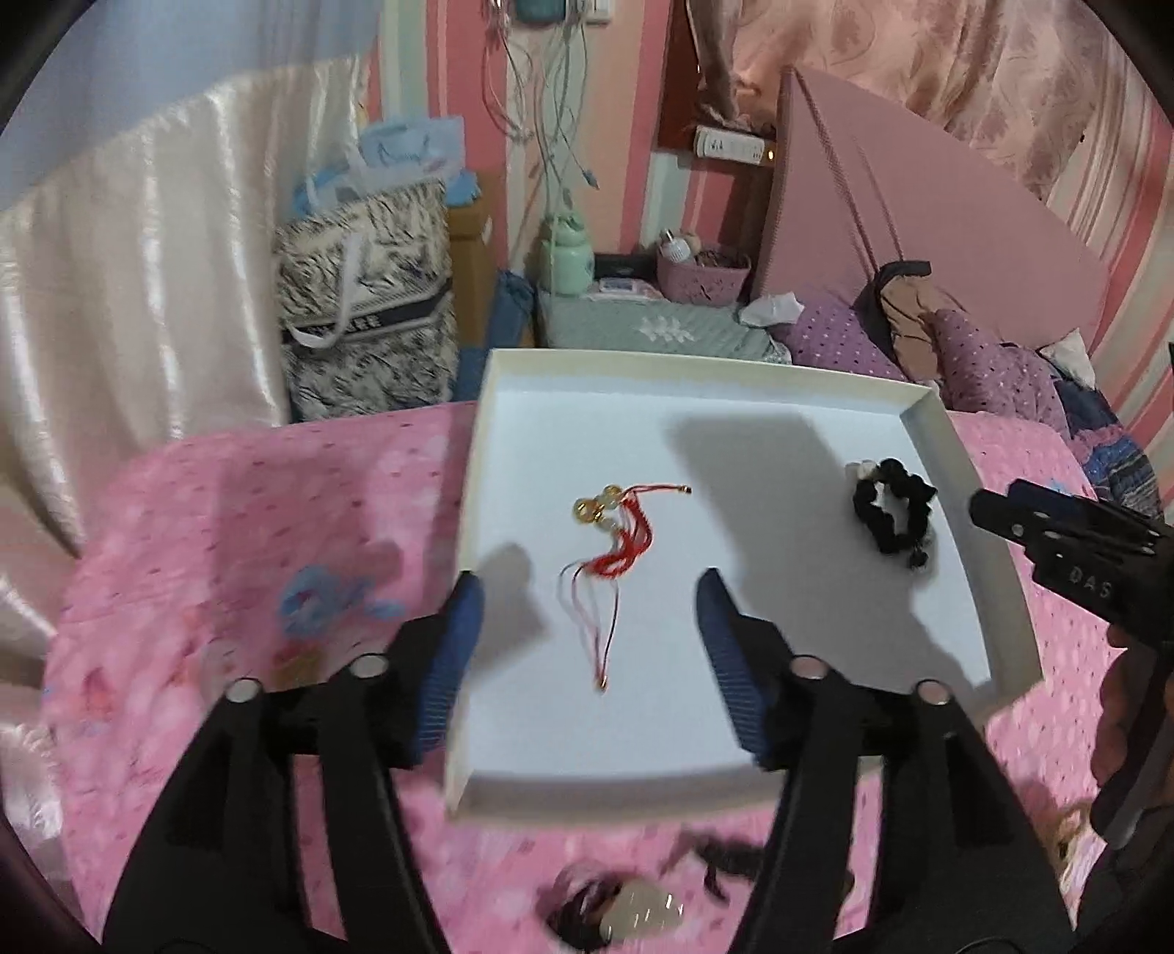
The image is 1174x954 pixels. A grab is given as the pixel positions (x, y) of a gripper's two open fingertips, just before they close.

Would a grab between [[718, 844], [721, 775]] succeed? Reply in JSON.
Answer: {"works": true}

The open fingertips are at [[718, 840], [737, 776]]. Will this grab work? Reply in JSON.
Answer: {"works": true}

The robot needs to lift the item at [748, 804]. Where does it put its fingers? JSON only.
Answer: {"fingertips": [[722, 779], [727, 832]]}

